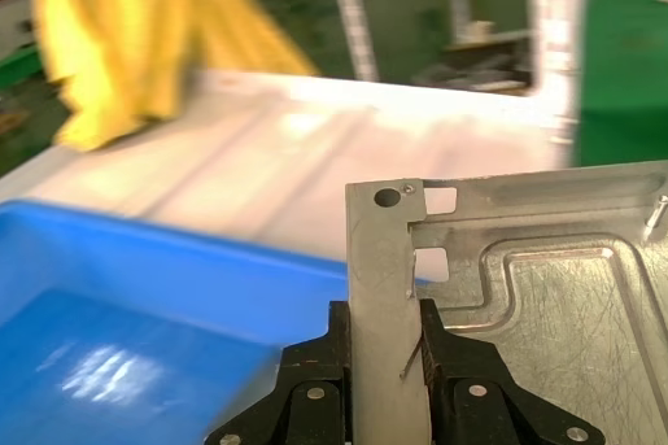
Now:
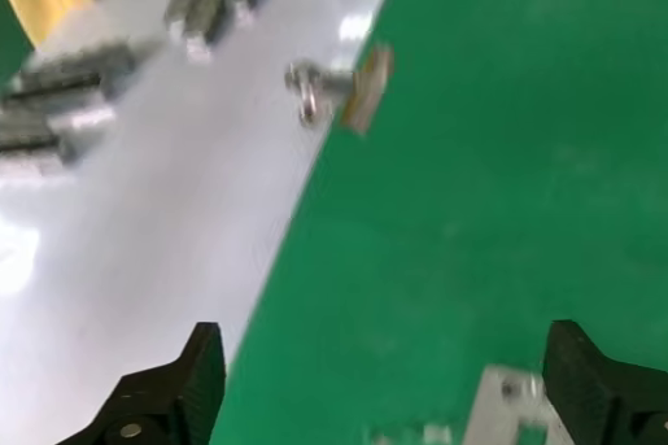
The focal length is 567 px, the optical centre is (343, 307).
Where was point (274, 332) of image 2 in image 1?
out of view
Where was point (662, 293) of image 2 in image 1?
out of view
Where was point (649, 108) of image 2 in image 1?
out of view
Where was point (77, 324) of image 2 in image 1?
out of view
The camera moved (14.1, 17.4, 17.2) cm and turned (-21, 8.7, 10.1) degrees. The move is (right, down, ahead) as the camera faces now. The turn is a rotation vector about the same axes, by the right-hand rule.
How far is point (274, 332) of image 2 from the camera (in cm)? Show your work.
Match in image 1: out of view, so can't triangulate
Depth by eye ~ 27.0 cm
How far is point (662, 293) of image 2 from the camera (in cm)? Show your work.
Match in image 1: out of view, so can't triangulate
Depth by eye ~ 23.9 cm
